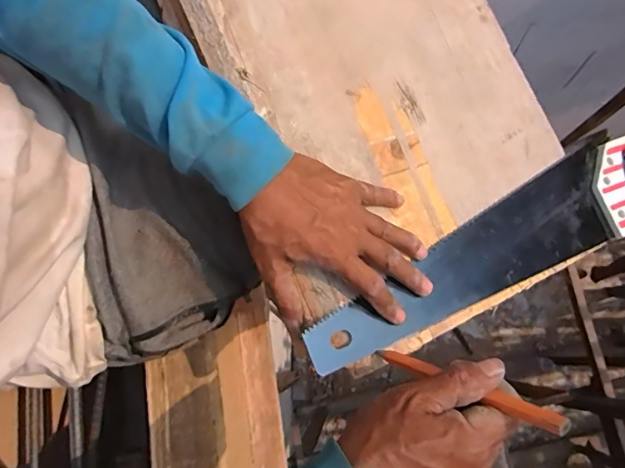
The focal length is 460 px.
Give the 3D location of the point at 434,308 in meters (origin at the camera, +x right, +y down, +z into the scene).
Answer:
(0.105, 0.064, 0.395)

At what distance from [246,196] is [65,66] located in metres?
0.144

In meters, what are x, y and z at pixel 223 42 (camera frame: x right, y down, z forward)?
(-0.077, -0.167, 0.411)

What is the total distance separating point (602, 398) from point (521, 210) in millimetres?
1667

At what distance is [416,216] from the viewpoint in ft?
1.397

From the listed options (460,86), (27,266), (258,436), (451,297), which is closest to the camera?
(27,266)

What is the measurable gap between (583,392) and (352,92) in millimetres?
1911

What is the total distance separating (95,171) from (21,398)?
36.9cm

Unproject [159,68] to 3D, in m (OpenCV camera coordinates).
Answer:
(-0.102, -0.112, 0.319)

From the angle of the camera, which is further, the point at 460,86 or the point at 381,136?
the point at 460,86

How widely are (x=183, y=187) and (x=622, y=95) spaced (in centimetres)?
156.3

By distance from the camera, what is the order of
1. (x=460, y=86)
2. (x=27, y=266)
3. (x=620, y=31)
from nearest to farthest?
(x=27, y=266) < (x=460, y=86) < (x=620, y=31)

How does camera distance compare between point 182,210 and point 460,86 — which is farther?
point 460,86

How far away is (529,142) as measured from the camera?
1.672 feet

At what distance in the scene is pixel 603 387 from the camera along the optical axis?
5.767 feet

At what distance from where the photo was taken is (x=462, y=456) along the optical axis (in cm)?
25.5

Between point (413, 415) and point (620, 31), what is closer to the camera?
point (413, 415)

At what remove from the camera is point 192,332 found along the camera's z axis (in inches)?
17.46

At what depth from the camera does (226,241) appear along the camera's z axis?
434 millimetres

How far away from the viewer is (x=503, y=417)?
0.265 meters

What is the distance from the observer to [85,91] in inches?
12.98

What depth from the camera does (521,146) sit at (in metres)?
0.503

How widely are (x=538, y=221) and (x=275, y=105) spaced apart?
301 mm
